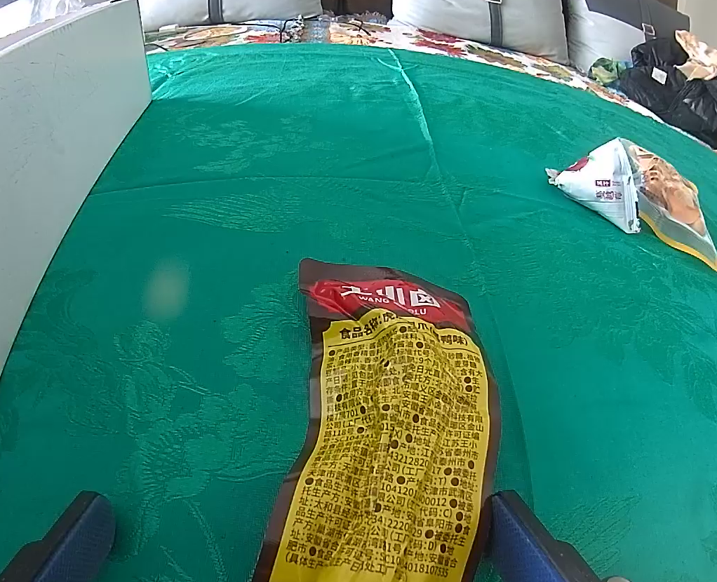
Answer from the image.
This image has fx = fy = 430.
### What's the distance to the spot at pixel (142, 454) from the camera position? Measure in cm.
10.5 centimetres, roughly.

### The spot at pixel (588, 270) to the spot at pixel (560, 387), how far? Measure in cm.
Somewhere around 8.1 centimetres.

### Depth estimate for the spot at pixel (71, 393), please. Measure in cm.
11.5 centimetres, roughly.

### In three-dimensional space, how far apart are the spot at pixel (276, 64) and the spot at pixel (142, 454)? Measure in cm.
Somewhere around 40.2 centimetres.

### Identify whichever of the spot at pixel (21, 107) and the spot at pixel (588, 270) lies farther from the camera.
The spot at pixel (588, 270) is the farther one.

